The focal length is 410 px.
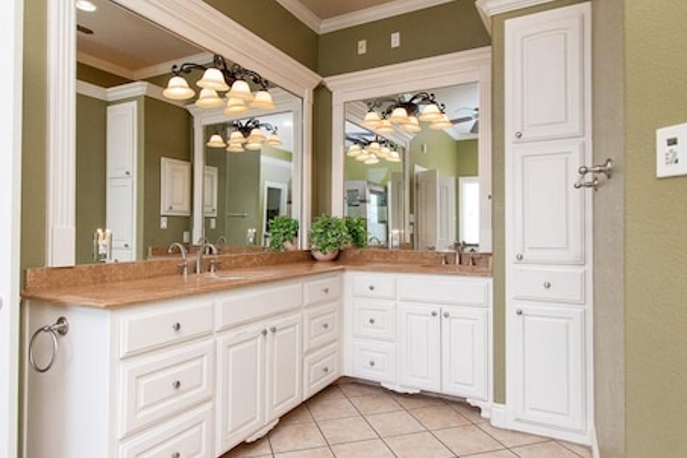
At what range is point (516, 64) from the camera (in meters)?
2.34

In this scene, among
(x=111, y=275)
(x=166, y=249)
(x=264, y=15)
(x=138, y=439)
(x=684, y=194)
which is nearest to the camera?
(x=684, y=194)

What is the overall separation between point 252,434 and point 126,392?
2.76 feet

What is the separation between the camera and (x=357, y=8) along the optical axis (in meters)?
3.42

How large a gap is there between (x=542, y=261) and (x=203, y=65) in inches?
90.9

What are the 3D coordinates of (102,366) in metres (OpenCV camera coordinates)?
(-0.84, 0.48, 1.43)

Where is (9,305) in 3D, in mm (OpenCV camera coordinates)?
(-1125, 258, 1377)

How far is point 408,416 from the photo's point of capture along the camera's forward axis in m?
2.55

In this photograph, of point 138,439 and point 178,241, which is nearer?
point 138,439

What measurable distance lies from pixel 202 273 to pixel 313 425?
1.10 metres

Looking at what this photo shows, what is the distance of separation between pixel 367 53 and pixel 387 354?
7.95 ft

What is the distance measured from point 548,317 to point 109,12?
2.75m

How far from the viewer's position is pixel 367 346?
2.86 meters

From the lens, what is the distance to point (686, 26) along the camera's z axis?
38.1 inches

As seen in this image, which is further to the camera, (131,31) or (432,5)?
(432,5)

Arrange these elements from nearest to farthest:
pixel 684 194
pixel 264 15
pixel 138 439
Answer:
pixel 684 194 → pixel 138 439 → pixel 264 15

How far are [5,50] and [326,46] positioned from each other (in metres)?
2.70

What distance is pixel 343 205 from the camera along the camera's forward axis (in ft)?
11.7

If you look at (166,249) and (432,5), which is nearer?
(166,249)

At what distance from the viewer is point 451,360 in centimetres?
261

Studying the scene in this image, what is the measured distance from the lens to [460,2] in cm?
312

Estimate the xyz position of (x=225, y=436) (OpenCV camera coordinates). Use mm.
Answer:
(-546, 952, 1903)

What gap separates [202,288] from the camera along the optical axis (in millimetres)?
1785
